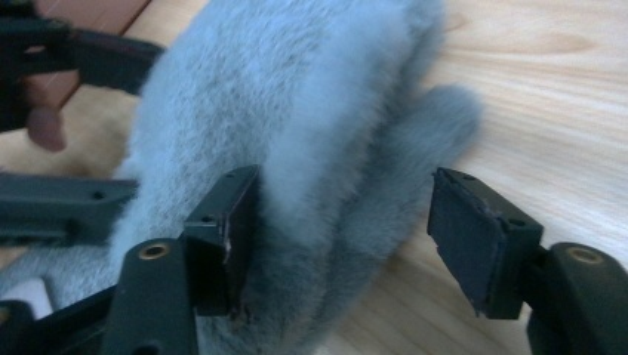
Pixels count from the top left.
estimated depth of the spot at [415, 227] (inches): 4.2
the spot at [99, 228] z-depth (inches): 3.4
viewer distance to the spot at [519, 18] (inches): 5.7
